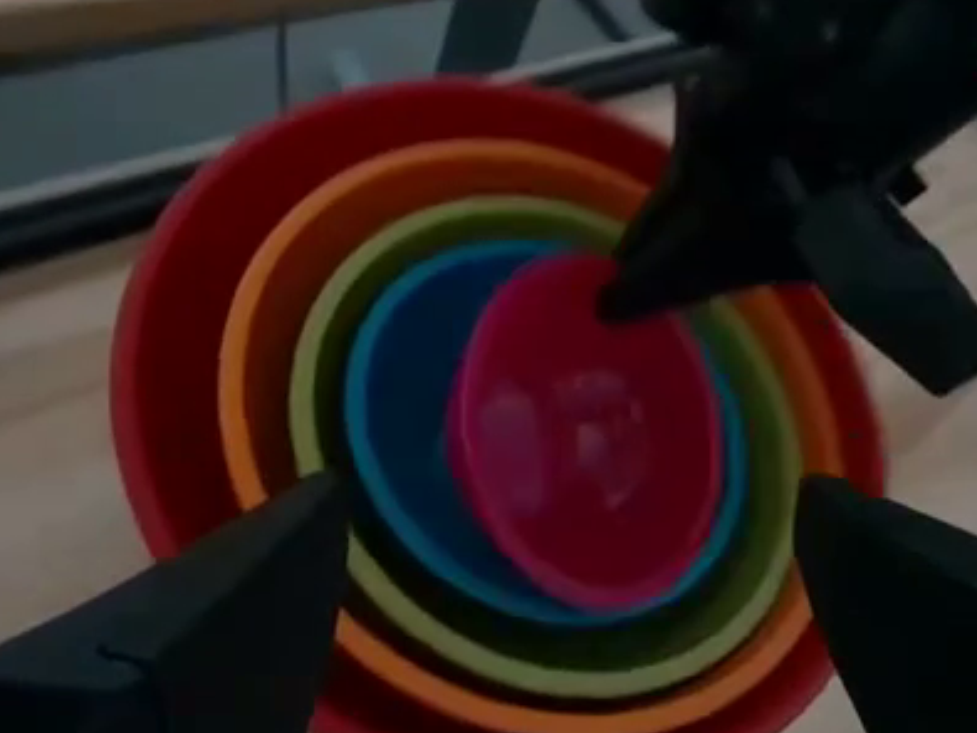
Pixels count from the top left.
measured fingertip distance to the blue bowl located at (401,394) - 19.5 centimeters
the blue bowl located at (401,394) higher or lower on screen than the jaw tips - higher
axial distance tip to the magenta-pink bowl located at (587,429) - 20.0 centimeters
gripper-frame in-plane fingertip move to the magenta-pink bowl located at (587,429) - right by 1.7 centimeters and down by 7.5 centimeters
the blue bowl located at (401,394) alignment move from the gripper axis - left by 5.4 centimeters and down by 5.3 centimeters
